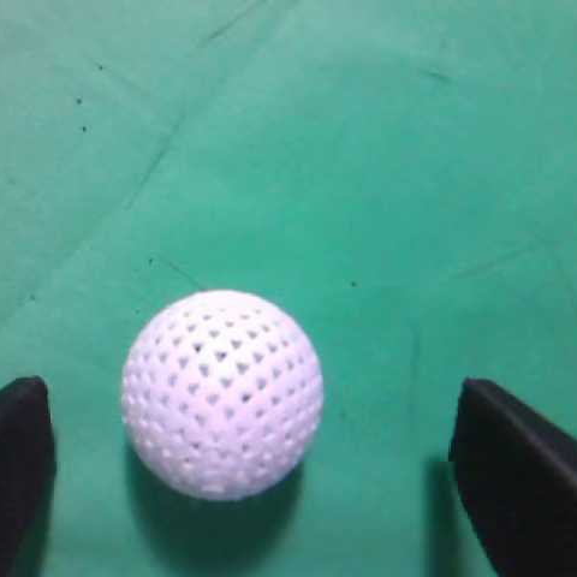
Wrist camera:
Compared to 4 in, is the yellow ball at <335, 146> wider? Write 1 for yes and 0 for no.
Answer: This image doesn't seem to have a yellow ball in it.
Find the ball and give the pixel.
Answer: <224, 392>
